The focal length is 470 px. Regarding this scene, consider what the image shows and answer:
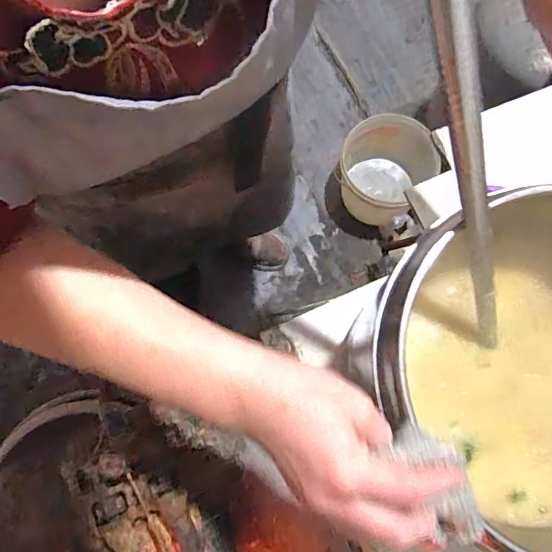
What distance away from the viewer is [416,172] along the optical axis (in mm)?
1177

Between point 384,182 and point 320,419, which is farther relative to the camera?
point 384,182

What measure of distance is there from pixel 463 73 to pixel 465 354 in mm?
238

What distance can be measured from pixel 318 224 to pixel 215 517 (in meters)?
0.853

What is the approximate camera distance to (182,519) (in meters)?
0.459

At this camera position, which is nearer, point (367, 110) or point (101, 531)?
point (101, 531)

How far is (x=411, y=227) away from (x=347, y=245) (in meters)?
0.175

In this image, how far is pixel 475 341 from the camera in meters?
0.400

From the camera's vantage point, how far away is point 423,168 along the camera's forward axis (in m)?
1.142

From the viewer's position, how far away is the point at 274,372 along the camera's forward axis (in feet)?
0.901

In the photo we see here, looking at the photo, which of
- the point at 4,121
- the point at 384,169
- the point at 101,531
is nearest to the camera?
the point at 4,121

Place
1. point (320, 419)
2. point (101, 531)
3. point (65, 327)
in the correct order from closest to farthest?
point (320, 419)
point (65, 327)
point (101, 531)

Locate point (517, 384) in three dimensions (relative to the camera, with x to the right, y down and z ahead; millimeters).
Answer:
(203, 91, 395)

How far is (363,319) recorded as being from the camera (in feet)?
1.759

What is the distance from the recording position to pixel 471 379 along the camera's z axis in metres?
0.394

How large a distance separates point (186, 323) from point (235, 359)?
40mm

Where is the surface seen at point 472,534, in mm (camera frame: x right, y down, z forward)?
(117, 154, 280)

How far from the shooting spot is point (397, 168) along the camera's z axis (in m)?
1.229

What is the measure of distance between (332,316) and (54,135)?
1.280ft

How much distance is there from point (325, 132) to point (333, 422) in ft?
3.597

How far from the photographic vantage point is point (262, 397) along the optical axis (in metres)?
0.270

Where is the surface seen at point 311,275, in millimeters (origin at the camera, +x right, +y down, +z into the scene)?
(91, -2, 1205)

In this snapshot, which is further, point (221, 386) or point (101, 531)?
point (101, 531)
